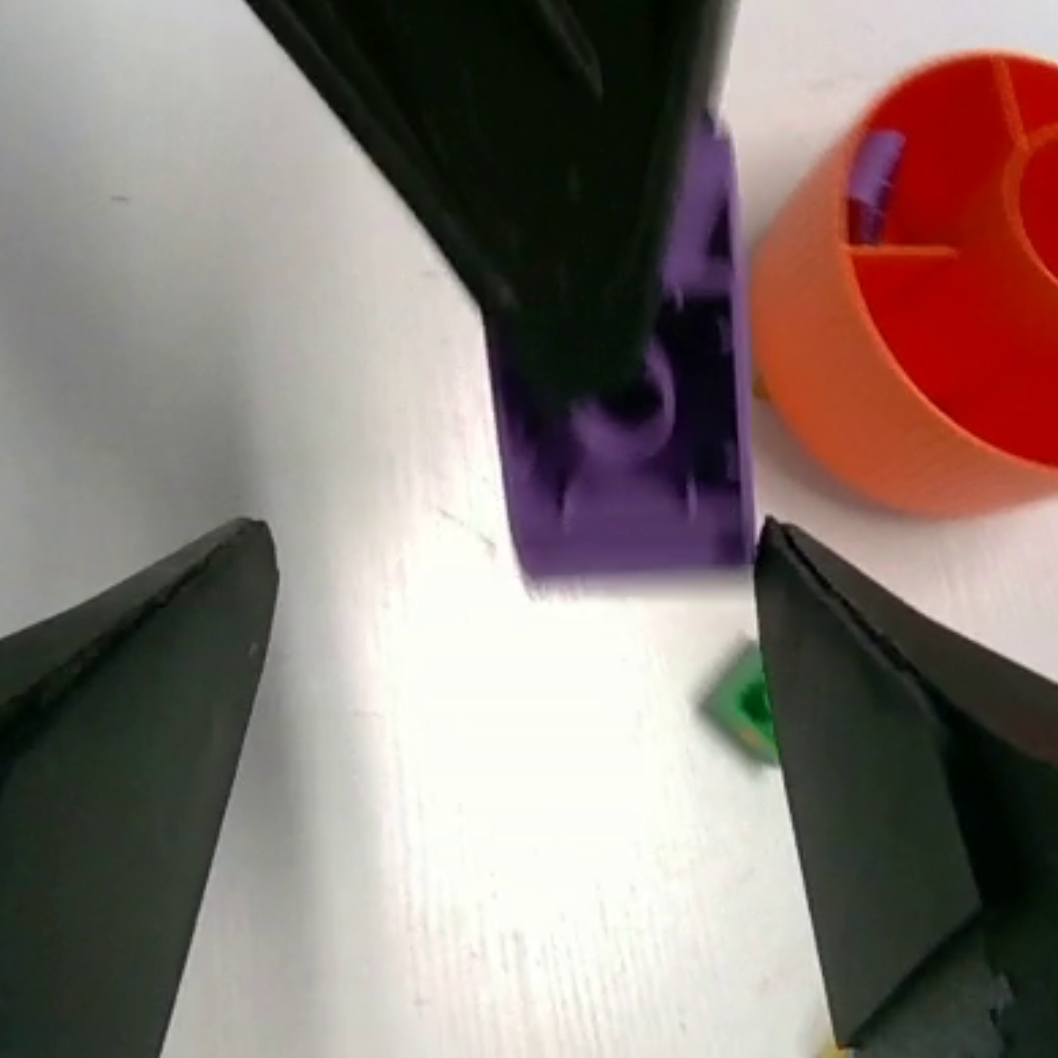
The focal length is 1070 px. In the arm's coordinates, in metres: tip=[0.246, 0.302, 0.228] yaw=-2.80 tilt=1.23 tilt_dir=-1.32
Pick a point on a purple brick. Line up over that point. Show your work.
Purple brick: at (625, 481)
Where the gripper would land: (511, 546)
Offset right in the picture ≈ 0.012 m
Offset up in the picture ≈ 0.006 m
Picture right, in the arm's axes = (cos(yaw), sin(yaw)) = (cos(-2.80), sin(-2.80)) = (-0.942, -0.335)
Picture up, in the arm's axes = (-sin(yaw), cos(yaw)) = (0.335, -0.942)
Move = offset right × picture right + offset up × picture up = 0.012 × (-0.942, -0.335) + 0.006 × (0.335, -0.942) = (-0.009, -0.010) m
New position = tip + move = (0.246, 0.302) + (-0.009, -0.010) = (0.237, 0.292) m
Distance to move = √((-0.009)² + (-0.010)²) = 0.013 m
Already lined up (within 0.02 m)? 0.013 < 0.02, so yes
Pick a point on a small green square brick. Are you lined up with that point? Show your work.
Small green square brick: at (739, 709)
Where the gripper would land: (511, 546)
Offset right in the picture ≈ 0.122 m
Offset up in the picture ≈ -0.005 m
Picture right, in the arm's axes = (cos(yaw), sin(yaw)) = (cos(-2.80), sin(-2.80)) = (-0.942, -0.335)
Picture up, in the arm's axes = (-sin(yaw), cos(yaw)) = (0.335, -0.942)
Move = offset right × picture right + offset up × picture up = 0.122 × (-0.942, -0.335) + (-0.005) × (0.335, -0.942) = (-0.117, -0.036) m
New position = tip + move = (0.246, 0.302) + (-0.117, -0.036) = (0.129, 0.266) m
Distance to move = √((-0.117)² + (-0.036)²) = 0.122 m
Lined up (within 0.02 m)? 0.122 ≥ 0.02, so no
